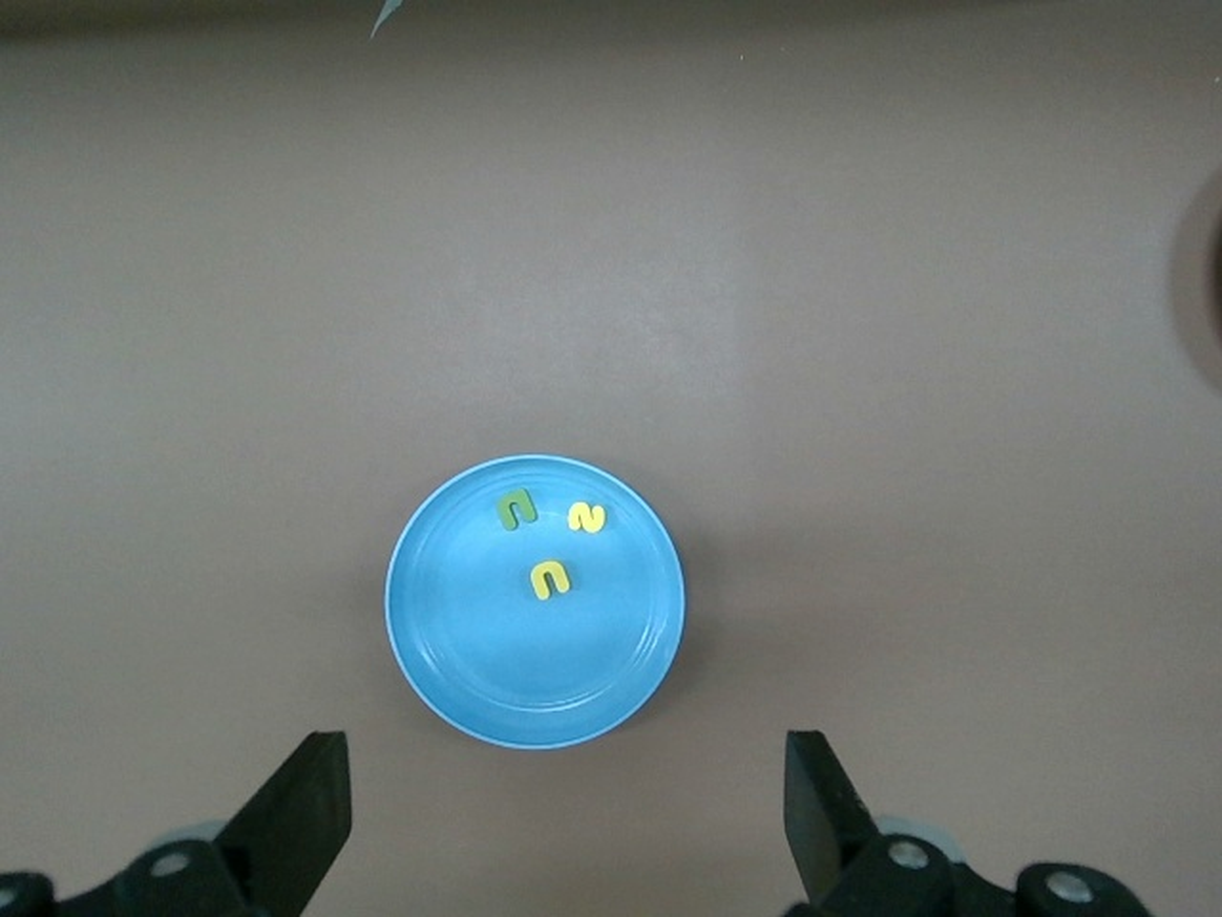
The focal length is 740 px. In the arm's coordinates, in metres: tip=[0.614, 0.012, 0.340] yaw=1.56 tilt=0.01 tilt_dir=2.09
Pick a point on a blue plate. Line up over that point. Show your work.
Blue plate: at (537, 616)
Where the gripper would land: (597, 517)
Error right in the image: about -0.043 m
Error up in the image: about -0.068 m
Image right, in the arm's axes = (cos(yaw), sin(yaw)) = (cos(1.56), sin(1.56)) = (0.011, 1.000)
Image up, in the arm's axes = (-sin(yaw), cos(yaw)) = (-1.000, 0.011)
Move = error right * image right + error up * image up = -0.043 * (0.011, 1.000) + (-0.068) * (-1.000, 0.011) = (0.068, -0.044) m
Goal = tip + move = (0.614, 0.012) + (0.068, -0.044) = (0.682, -0.032) m
Distance to move = sqrt(0.068^2 + (-0.044)^2) = 0.081 m
Lined up before the move (within 0.02 m)? 0.081 >= 0.02, so no
